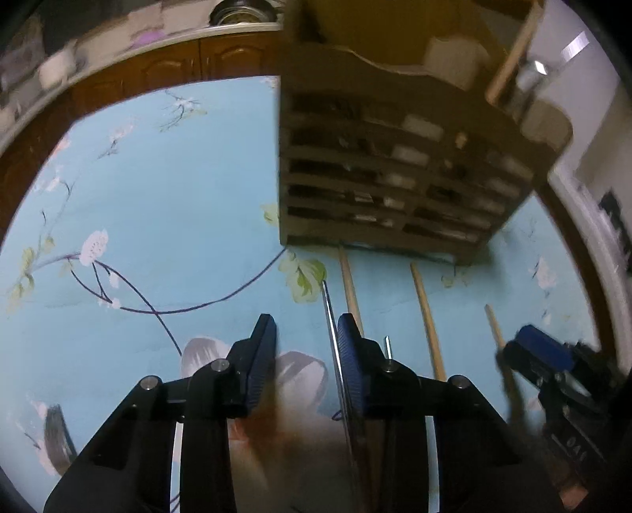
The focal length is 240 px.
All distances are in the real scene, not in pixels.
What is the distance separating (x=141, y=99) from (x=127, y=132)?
0.415 feet

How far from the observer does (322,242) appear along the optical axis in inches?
6.12

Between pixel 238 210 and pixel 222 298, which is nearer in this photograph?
pixel 222 298

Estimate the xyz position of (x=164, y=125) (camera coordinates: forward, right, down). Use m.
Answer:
(0.221, -0.164, -0.158)

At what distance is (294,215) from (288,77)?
0.246ft

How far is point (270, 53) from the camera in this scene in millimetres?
751

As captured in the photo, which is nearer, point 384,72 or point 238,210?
point 384,72

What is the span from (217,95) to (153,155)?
14.8 cm

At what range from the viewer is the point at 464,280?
152mm

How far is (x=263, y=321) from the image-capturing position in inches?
4.51

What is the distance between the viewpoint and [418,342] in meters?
0.127

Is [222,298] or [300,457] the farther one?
[222,298]

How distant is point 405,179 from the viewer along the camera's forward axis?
10.2 cm

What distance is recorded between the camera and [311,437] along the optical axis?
0.097 m

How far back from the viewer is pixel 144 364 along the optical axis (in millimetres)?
104

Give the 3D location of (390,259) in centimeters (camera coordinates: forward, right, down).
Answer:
(15.4, 5.7, 0.0)

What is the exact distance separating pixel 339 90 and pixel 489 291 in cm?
17.6

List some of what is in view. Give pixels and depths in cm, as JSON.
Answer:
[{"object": "thin metal rod", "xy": [334, 347], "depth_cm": 12.2}]
